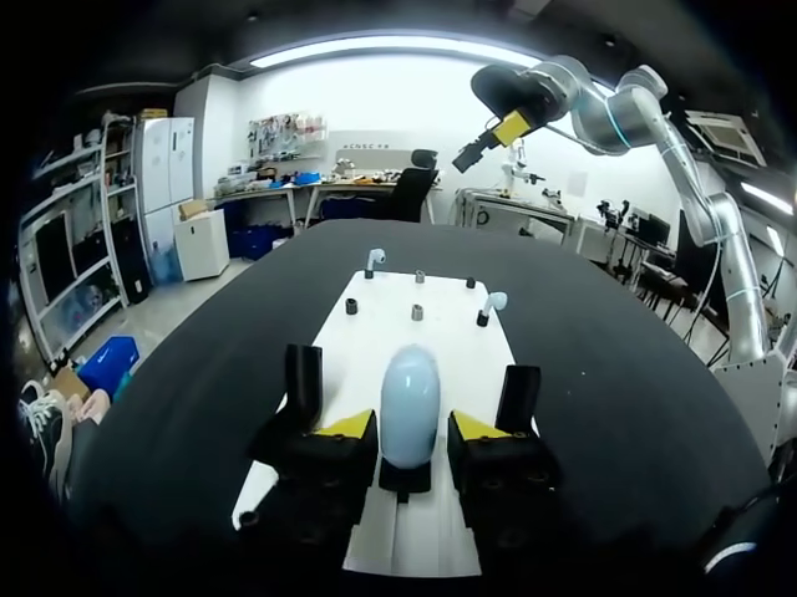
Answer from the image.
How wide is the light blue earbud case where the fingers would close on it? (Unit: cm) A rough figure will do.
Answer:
2
